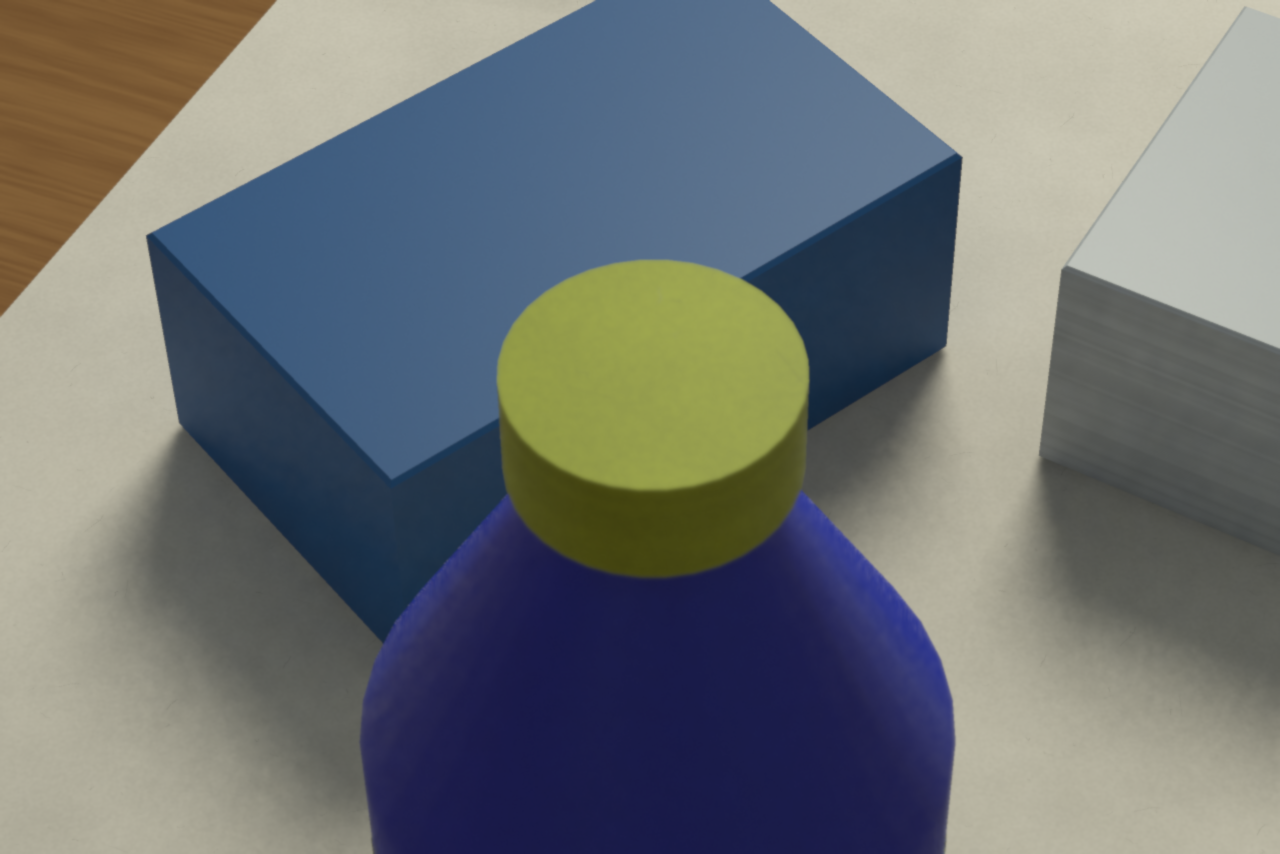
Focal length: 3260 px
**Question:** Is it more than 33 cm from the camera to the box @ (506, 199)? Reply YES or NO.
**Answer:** YES.

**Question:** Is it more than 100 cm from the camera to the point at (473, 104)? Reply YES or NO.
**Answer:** NO.

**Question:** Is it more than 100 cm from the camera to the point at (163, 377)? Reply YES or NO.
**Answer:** NO.

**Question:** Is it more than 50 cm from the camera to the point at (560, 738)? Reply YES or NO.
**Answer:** NO.

